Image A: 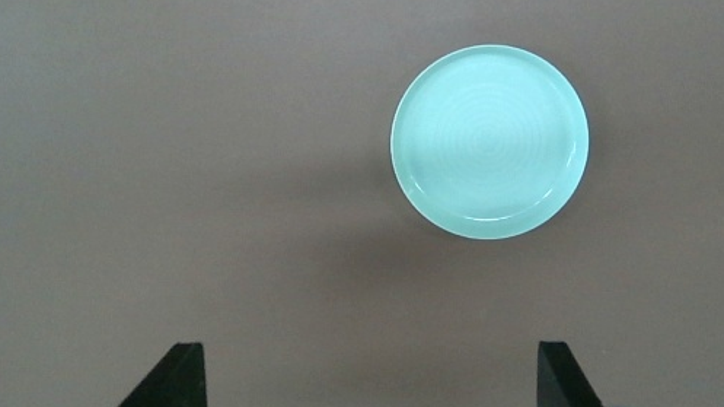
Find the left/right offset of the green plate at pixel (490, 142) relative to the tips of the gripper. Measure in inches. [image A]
Approximately 3.5 inches to the right.
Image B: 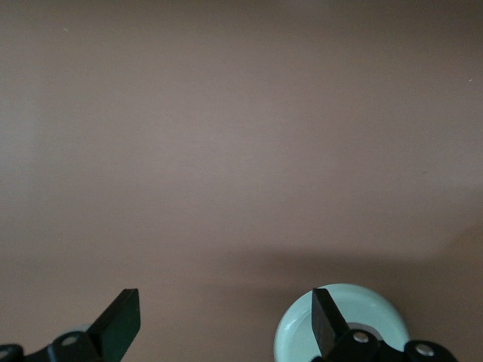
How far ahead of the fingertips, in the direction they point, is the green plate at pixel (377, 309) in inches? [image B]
Approx. 7.9 inches.
